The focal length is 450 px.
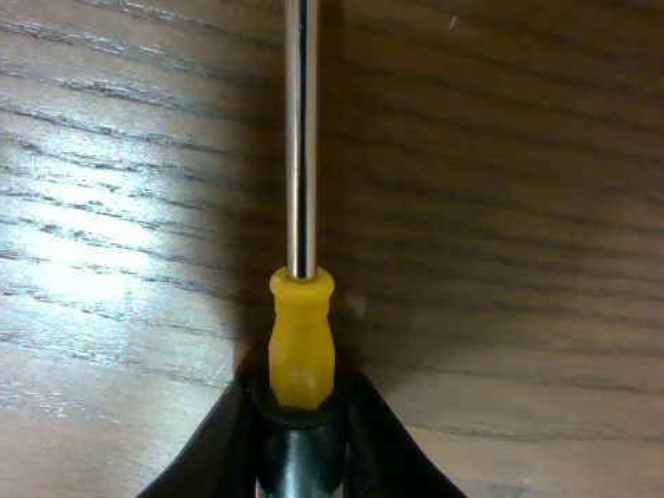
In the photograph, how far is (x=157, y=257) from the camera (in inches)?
3.05

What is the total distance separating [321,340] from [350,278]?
0.01 m

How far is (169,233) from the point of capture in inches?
2.98

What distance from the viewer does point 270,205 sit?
0.247 ft

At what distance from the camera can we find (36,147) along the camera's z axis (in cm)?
6.7

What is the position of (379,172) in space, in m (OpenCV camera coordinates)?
(0.008, -0.013, 0.074)

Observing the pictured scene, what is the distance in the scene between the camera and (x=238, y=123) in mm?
68

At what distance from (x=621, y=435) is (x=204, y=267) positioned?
0.10m

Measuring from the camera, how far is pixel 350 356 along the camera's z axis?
0.301 feet

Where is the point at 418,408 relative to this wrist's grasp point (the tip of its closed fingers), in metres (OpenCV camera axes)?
(0.028, 0.001, 0.006)

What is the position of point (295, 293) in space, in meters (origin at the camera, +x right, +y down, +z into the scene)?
(-0.006, 0.007, 0.074)

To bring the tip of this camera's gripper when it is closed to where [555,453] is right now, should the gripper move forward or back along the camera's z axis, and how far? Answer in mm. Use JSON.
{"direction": "forward", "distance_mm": 17}

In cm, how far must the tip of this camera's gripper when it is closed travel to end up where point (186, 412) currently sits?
2.3

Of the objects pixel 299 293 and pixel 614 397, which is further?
pixel 614 397

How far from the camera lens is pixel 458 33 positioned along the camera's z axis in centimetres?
6.6

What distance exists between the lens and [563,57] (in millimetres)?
69

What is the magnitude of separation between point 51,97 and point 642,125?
92 mm

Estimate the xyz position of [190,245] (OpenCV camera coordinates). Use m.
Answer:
(-0.025, -0.001, 0.077)

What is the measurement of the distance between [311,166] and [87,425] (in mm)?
77

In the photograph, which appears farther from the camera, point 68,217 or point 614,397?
point 614,397

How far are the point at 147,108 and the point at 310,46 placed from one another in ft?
0.09

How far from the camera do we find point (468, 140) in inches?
2.89

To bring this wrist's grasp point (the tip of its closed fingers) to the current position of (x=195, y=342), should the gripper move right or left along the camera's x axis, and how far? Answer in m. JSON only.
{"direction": "left", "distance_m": 0.018}

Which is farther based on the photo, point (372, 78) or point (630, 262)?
point (630, 262)

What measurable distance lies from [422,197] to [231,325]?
0.140ft
